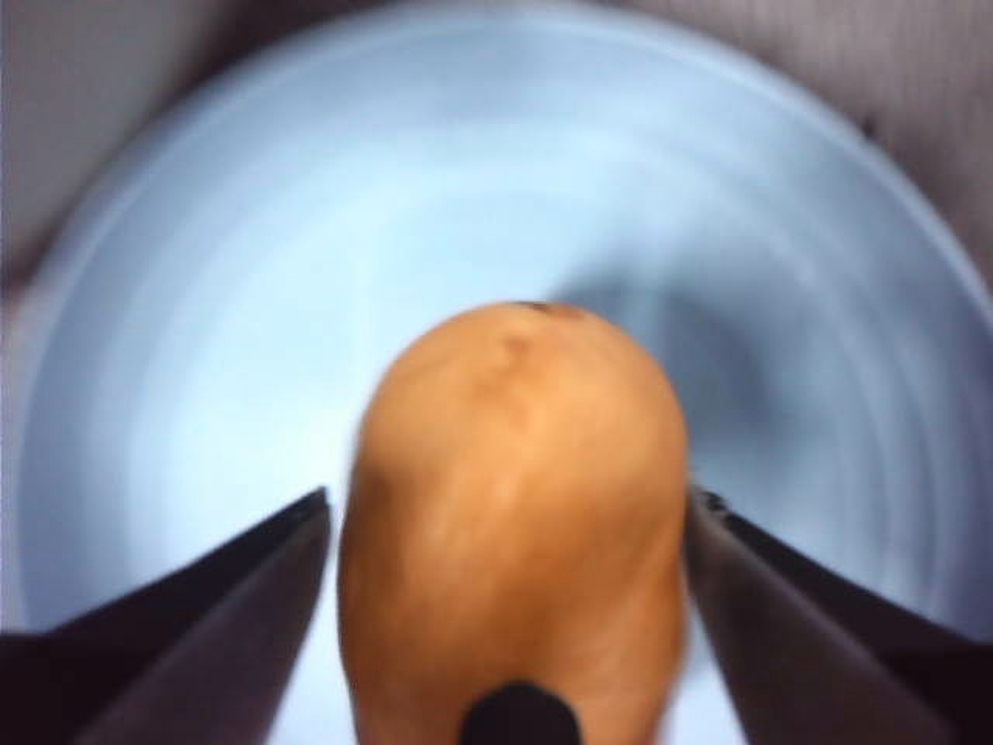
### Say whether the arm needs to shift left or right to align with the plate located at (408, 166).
left

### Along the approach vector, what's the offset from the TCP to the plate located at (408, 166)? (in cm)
~4.2 centimeters

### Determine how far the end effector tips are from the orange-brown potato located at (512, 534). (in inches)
~1.8 inches

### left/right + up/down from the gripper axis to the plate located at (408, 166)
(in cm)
left by 2.1 centimeters, up by 5.9 centimeters

